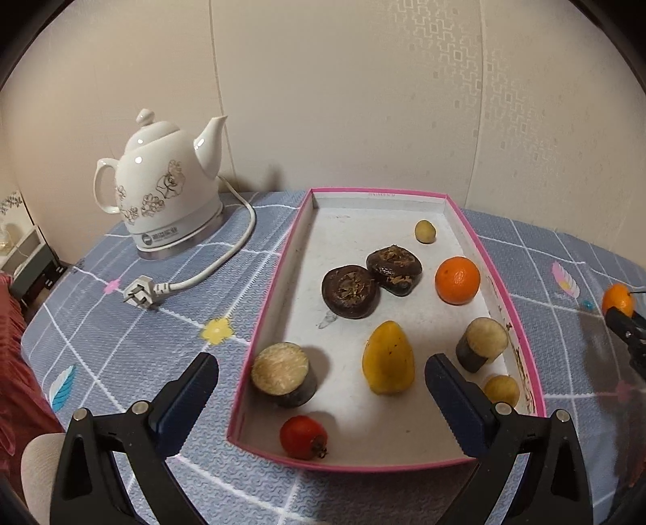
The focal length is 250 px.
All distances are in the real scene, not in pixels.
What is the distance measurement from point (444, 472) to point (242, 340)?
0.515ft

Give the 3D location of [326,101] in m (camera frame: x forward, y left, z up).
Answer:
(0.282, -0.007, 0.251)

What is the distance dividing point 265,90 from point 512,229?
416mm

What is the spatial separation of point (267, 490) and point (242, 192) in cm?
42.6

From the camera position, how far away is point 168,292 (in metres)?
0.205

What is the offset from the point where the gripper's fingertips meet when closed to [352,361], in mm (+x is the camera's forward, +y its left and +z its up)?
(21, -20, -16)

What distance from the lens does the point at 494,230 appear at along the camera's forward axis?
271 mm

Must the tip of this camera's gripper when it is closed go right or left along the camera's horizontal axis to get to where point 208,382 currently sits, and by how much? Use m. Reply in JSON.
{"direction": "left", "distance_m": 0.047}

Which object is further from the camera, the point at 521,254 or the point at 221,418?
the point at 521,254

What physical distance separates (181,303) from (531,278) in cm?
35.5

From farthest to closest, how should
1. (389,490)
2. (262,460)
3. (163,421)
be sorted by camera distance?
(262,460) → (389,490) → (163,421)

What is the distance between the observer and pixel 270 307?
16.9 cm

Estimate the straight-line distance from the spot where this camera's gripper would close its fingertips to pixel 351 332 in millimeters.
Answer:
45

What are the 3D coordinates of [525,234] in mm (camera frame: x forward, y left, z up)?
(266, -297, 68)

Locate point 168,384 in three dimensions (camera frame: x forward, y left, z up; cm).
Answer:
(7.3, 5.6, -3.8)

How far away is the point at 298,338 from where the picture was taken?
0.168m

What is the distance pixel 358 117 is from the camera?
0.288m

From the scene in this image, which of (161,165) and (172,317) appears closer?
(172,317)

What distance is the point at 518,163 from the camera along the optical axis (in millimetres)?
254

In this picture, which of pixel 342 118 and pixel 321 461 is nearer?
pixel 321 461

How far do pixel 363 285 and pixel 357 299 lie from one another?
0.012 metres

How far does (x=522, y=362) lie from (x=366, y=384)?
0.375 ft

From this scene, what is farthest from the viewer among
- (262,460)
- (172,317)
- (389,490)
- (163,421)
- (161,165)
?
(161,165)

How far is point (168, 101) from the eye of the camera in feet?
0.977

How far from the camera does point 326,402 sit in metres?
0.131

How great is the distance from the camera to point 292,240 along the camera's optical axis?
0.231m

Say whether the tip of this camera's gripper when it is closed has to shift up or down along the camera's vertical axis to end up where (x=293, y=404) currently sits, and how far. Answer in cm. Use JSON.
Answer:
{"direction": "down", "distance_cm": 3.4}
